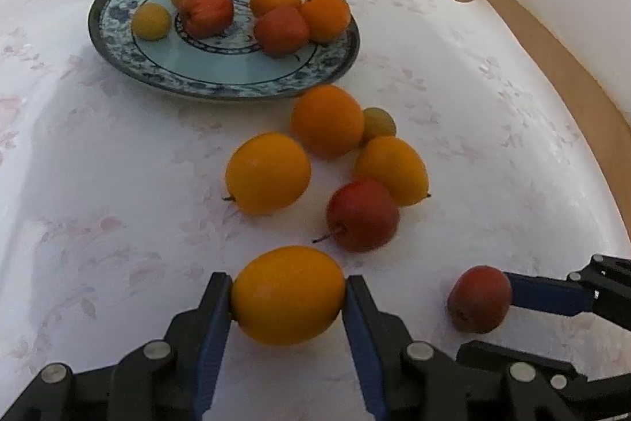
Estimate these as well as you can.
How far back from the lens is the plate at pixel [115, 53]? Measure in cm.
I'd say 16.8 cm.
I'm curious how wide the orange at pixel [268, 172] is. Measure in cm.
Something like 3.6 cm.
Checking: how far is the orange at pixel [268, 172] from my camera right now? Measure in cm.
The orange at pixel [268, 172] sits about 13.7 cm away.
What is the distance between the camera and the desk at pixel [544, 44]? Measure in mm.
The depth is 422 mm.
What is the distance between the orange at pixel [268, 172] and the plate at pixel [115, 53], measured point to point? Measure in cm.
My estimate is 11.5 cm.
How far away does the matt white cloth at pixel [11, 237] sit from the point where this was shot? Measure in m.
Around 0.121 m.
